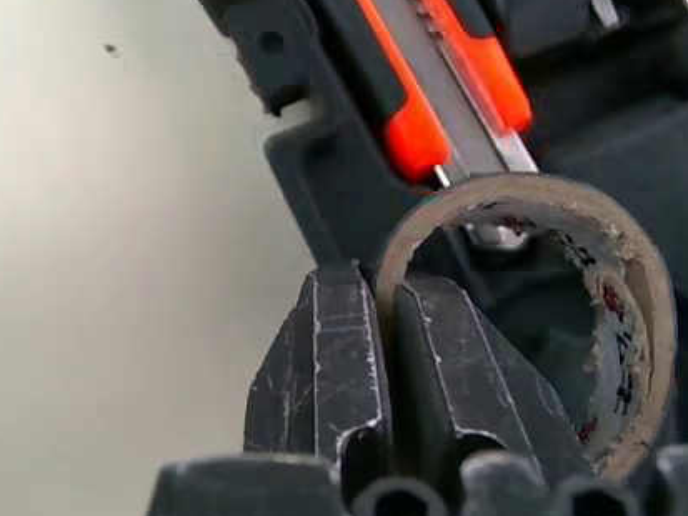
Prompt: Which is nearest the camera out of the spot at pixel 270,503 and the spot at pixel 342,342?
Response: spot at pixel 270,503

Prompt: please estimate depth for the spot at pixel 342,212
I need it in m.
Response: 0.122

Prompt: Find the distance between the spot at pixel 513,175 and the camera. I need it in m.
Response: 0.098

